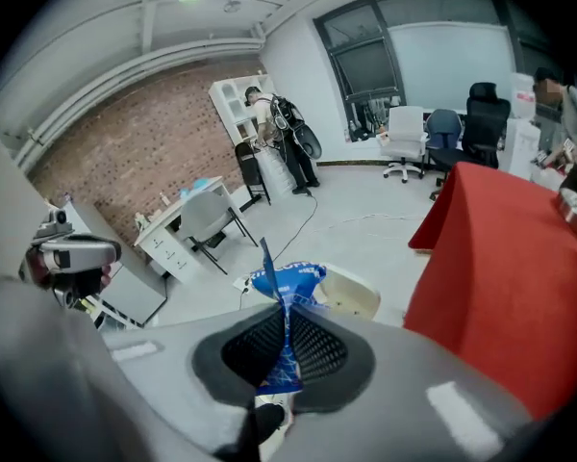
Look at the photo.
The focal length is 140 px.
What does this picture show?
A gripper holds a blue wrapper in a room with a brick wall, desk chairs, a red-draped table and a person standing in the background.
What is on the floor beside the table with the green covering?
The table's covering is red, not green.
how far away is the point at x=355, y=296 from the camera in this shot
Answer in a sentence.
The depth of the point at x=355, y=296 is 32 cm.
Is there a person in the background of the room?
Yes, near the white shelves.
Estimate the distance between the camera and the point at x=256, y=122. Answer in a sentence.
Seen from the camera, the point at x=256, y=122 lies at a depth of 202 cm.
